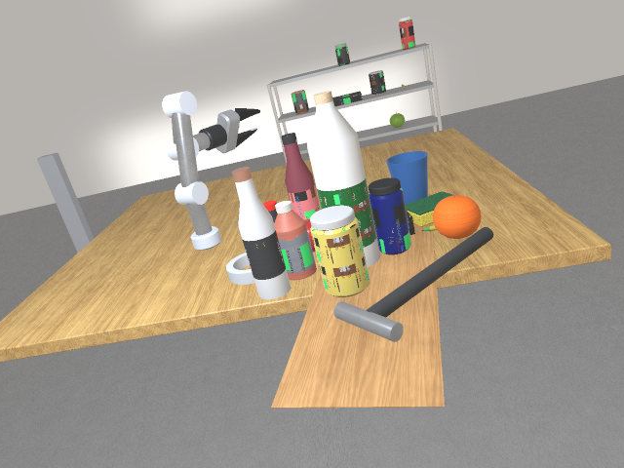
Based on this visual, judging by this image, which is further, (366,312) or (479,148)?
(479,148)

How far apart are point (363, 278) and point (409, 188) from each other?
0.35 meters

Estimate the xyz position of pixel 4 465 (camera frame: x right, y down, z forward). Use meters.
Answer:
(-1.068, 0.805, 1.618)

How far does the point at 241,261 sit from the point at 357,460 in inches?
28.63

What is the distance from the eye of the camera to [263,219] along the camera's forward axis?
79.9 centimetres

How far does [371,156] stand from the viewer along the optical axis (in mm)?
1595

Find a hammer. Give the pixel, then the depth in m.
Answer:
(408, 291), 0.732 m

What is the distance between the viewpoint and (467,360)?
64.35 inches

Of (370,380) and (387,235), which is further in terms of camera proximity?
(387,235)

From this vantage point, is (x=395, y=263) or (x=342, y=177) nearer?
(x=342, y=177)

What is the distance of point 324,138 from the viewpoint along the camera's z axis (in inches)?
31.24

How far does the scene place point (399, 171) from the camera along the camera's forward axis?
3.464 feet

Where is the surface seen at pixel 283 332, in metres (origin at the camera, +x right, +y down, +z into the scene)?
(-0.121, 0.415, 2.019)

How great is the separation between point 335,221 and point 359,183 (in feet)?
0.38

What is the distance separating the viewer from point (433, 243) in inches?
35.78

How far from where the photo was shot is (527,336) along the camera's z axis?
1.68 m

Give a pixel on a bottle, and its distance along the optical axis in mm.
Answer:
(293, 242), 864 mm

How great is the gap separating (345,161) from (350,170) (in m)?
0.02

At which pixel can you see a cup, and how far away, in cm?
(410, 174), 105.1 cm

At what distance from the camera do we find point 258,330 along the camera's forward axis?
6.827 feet
